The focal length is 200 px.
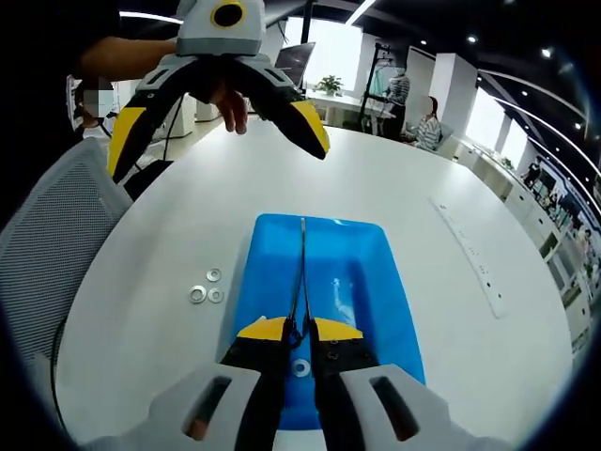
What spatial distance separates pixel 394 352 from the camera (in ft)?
0.385

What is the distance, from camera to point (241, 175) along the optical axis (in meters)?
0.336

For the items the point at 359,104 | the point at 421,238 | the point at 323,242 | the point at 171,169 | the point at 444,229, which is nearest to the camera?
the point at 323,242

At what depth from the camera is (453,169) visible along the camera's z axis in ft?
2.041

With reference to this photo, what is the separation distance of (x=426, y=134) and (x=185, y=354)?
2378 millimetres

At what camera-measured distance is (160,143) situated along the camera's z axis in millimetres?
828

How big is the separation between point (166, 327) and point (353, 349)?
162mm

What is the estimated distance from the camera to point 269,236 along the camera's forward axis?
189mm

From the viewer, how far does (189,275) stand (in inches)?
7.06

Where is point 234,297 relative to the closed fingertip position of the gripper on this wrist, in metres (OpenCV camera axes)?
(-0.067, 0.002, 0.046)

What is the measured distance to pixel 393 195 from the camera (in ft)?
1.151

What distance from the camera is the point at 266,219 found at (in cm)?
17.9

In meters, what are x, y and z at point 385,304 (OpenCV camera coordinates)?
(0.072, 0.065, 0.150)

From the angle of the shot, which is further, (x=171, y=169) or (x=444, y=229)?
(x=171, y=169)

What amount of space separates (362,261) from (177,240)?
219mm

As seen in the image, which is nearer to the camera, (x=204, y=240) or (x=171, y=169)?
(x=204, y=240)

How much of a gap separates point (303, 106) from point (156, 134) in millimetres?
3947

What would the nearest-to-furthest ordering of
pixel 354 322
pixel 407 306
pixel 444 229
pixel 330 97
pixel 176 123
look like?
pixel 407 306 < pixel 354 322 < pixel 444 229 < pixel 330 97 < pixel 176 123

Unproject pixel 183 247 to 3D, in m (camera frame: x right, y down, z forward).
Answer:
(-0.139, 0.021, 0.204)

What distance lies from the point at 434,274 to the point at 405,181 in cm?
26.7

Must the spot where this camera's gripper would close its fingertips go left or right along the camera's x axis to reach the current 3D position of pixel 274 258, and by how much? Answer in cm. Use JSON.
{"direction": "left", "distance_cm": 3.2}

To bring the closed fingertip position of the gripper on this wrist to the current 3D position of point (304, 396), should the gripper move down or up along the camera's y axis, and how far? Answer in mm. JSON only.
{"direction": "down", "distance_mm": 65}

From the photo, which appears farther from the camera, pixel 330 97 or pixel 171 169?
pixel 330 97

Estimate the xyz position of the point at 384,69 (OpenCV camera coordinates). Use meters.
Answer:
(0.755, -1.461, 1.248)

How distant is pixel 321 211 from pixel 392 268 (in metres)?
0.149

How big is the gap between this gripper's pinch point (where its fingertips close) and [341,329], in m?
0.038

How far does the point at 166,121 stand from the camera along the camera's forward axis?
2.450 m
